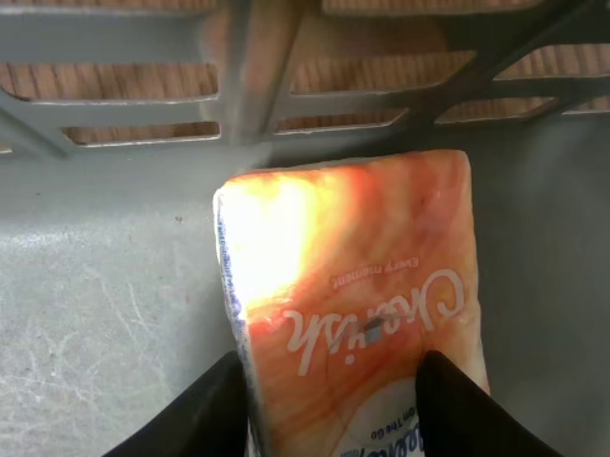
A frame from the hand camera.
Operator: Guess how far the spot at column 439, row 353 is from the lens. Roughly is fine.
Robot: 9 cm
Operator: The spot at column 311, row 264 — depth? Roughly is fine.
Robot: 8 cm
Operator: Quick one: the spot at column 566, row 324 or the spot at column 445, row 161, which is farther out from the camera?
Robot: the spot at column 566, row 324
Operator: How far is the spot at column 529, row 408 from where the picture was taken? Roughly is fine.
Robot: 12 cm
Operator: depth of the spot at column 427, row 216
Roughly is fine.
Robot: 8 cm
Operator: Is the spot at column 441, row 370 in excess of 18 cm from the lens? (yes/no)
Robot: no
